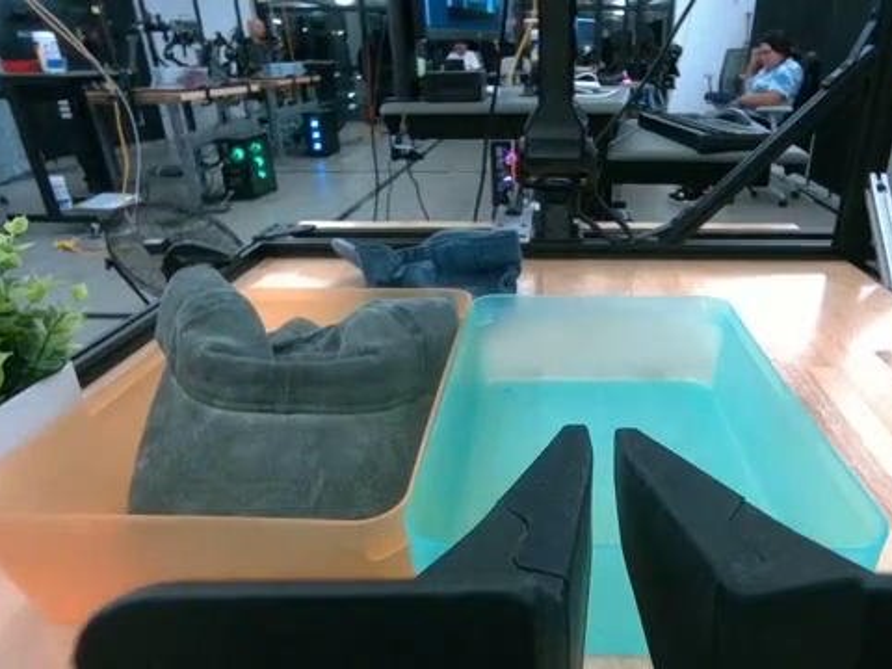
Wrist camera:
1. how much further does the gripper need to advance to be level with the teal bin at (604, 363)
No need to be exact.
339 mm.
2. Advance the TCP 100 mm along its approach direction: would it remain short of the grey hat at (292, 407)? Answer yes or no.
yes
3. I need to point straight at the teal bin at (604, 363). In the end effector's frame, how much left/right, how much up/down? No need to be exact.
It's 40 mm to the right and 121 mm down in the gripper's frame.
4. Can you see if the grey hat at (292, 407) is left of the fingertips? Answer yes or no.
yes
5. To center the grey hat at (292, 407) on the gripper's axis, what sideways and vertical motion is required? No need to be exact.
Aligning the claw with the grey hat at (292, 407) in the gripper's frame takes 139 mm to the left and 84 mm down.
